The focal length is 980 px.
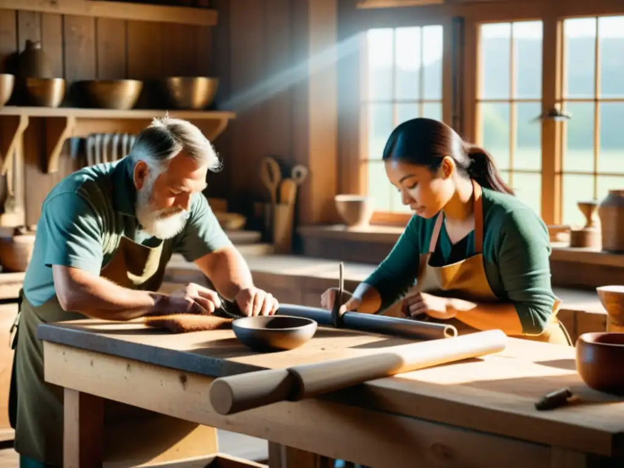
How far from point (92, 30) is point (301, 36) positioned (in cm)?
112

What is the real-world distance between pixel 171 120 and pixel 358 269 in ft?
6.11

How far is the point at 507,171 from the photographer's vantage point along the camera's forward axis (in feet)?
16.0

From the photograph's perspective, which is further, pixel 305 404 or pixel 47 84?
pixel 47 84

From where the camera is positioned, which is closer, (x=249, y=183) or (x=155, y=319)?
(x=155, y=319)

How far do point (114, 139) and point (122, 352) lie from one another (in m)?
2.75

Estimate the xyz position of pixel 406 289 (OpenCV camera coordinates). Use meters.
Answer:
(0.33, 0.19, 3.40)

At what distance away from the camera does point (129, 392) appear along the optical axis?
2.70 metres

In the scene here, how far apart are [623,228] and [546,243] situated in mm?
1314

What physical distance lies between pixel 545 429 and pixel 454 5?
11.0 ft

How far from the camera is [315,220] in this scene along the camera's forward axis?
541 cm

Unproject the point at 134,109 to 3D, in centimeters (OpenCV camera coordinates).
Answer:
(-96, -68, 531)

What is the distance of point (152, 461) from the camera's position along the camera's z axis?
3236 millimetres

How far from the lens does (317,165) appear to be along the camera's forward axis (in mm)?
5332

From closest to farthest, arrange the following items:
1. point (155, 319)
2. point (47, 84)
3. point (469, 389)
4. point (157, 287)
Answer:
1. point (469, 389)
2. point (155, 319)
3. point (157, 287)
4. point (47, 84)

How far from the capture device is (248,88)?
5562 millimetres

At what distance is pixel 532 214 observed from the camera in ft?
10.0

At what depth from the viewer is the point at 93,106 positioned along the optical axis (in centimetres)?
509

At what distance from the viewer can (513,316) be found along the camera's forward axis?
116 inches

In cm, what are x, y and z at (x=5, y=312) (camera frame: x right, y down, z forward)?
(-143, 37, 457)

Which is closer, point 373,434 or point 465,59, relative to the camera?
point 373,434

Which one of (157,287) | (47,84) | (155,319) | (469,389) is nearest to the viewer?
(469,389)

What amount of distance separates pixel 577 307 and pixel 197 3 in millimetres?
2864
